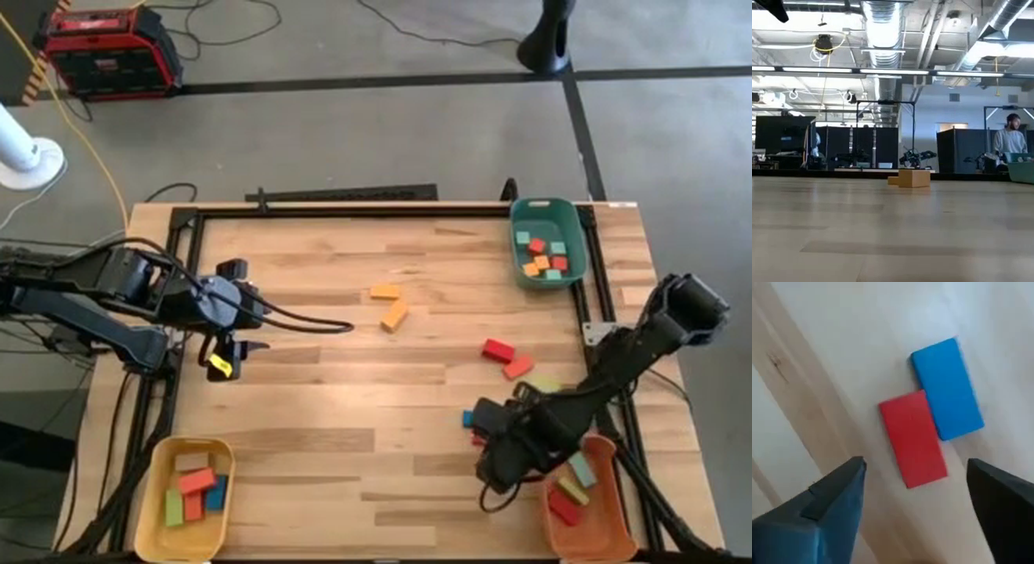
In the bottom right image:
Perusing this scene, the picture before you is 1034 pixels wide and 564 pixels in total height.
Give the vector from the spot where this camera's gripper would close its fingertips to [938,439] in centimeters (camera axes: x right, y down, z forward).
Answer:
(2.1, -0.8, 7.2)

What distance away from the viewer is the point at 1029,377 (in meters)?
0.18

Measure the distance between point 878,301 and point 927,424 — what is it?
0.09m

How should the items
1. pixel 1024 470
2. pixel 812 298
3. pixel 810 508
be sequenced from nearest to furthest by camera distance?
pixel 810 508
pixel 812 298
pixel 1024 470

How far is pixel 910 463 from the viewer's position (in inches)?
6.77

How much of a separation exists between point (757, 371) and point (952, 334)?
13.4 cm

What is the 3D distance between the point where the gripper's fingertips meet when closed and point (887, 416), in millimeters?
64

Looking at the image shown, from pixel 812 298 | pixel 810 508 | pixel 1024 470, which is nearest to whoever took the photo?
pixel 810 508

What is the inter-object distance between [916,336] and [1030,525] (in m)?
0.14

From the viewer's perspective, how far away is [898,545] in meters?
0.19

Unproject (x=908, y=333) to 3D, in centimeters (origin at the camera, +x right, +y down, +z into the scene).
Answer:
(1.0, -6.0, 17.2)

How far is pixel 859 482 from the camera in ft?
0.31

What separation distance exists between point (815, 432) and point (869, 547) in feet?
0.32

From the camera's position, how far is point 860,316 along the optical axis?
0.556ft

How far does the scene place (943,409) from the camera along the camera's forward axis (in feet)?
0.55

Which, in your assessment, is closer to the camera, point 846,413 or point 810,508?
point 810,508

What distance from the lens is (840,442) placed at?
18.0 cm

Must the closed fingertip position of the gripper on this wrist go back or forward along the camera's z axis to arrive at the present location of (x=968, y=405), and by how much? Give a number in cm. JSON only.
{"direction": "forward", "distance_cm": 5.8}

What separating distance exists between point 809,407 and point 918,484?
0.09 meters

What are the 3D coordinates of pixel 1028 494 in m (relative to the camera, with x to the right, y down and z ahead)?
(0.038, 0.020, 0.072)

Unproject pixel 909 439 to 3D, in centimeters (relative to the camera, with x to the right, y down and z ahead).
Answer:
(1.1, 1.1, 16.9)

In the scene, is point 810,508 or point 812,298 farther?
point 812,298

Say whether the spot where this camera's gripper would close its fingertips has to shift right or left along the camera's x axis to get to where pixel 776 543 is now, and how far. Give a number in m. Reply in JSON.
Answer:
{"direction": "left", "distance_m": 0.030}

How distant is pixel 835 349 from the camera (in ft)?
0.56

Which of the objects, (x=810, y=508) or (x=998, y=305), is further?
(x=998, y=305)

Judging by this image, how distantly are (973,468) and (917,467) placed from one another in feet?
0.25

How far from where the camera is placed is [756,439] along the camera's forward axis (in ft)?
0.58
